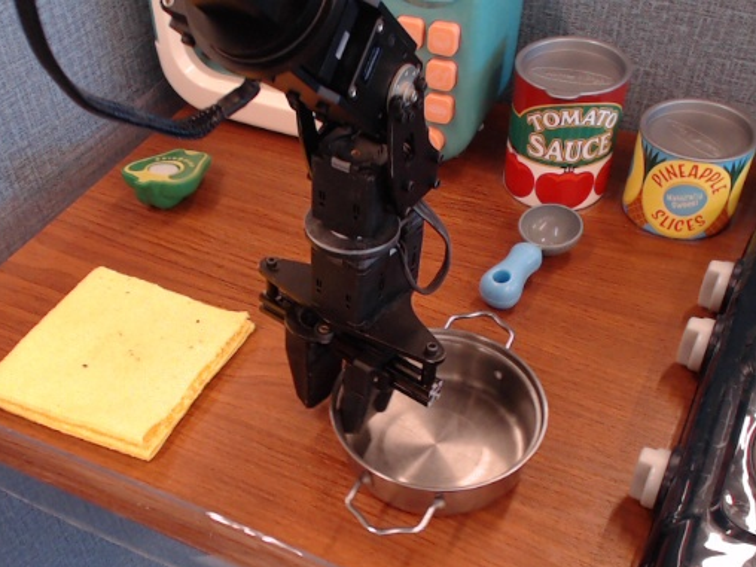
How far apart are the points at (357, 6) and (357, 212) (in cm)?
8.4
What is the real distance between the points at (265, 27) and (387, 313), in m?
0.177
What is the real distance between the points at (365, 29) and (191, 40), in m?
0.056
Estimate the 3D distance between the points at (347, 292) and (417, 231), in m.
0.042
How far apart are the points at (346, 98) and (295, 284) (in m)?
0.132
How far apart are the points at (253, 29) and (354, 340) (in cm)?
18.7
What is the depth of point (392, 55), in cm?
31.0
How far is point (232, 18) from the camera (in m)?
0.247
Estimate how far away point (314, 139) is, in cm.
36.0
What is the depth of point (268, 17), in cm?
24.5
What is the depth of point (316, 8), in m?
0.252
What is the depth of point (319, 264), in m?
0.386
